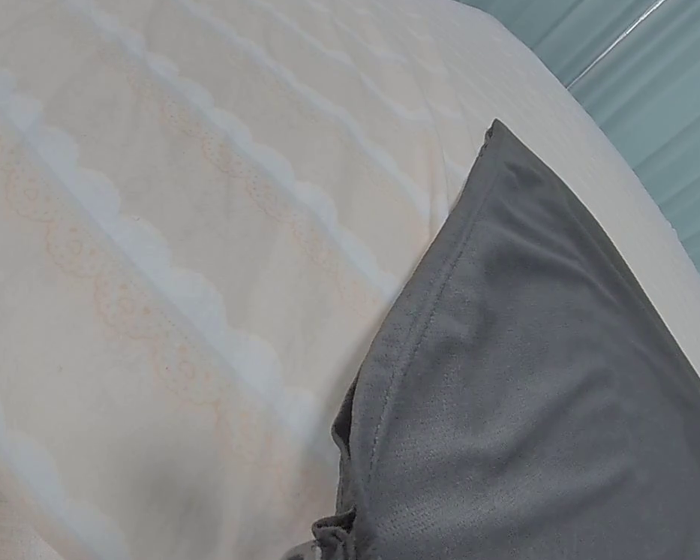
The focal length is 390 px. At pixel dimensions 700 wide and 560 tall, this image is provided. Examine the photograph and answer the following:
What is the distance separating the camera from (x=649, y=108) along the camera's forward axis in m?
1.214

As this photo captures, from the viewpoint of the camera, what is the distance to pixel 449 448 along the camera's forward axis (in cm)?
14.3

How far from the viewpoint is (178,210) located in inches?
5.65

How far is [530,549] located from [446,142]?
0.913 feet

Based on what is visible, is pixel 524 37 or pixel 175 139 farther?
pixel 524 37

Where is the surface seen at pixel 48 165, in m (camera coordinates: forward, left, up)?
(0.125, 0.113, 0.048)

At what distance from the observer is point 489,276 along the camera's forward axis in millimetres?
219

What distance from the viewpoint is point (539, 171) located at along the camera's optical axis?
346 millimetres

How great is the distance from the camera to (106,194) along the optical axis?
131mm

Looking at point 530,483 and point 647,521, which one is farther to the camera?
point 647,521

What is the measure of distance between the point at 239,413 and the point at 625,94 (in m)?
1.723

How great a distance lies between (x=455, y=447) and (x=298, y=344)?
76mm

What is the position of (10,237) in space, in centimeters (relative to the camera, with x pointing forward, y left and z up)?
(10.7, 11.5, 1.9)

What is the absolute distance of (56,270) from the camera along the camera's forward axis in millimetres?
110

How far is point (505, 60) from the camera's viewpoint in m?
0.712

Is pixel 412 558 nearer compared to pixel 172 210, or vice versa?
pixel 412 558

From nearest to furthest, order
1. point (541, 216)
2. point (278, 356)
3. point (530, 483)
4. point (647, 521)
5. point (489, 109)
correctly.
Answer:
point (278, 356) → point (530, 483) → point (647, 521) → point (541, 216) → point (489, 109)

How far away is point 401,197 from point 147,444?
0.182 meters

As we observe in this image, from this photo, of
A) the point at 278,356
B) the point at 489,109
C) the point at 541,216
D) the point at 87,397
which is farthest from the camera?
the point at 489,109

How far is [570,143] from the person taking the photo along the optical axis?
2.007 feet

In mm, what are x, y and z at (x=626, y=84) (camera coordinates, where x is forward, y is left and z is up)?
(1223, -1014, 761)

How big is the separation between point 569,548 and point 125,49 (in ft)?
1.141

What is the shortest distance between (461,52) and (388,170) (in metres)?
0.418
